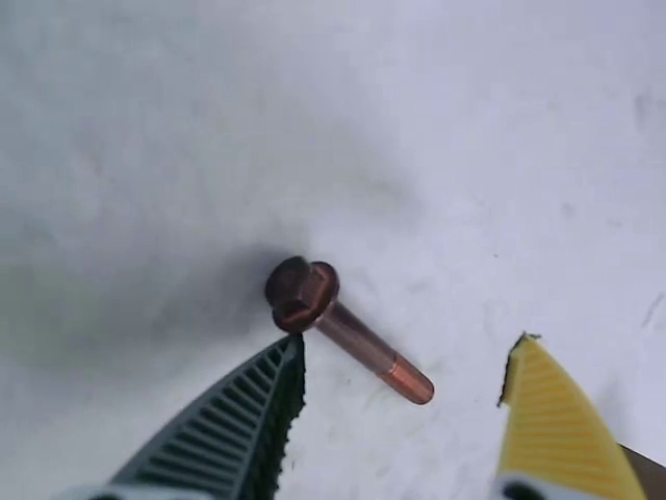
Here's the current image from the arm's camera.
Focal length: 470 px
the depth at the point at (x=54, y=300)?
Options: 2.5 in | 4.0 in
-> 4.0 in
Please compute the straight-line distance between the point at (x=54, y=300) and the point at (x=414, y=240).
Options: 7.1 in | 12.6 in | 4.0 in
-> 4.0 in
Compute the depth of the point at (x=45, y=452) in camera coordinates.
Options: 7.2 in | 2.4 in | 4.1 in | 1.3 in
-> 4.1 in
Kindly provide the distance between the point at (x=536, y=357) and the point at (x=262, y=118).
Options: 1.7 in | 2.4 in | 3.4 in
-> 3.4 in
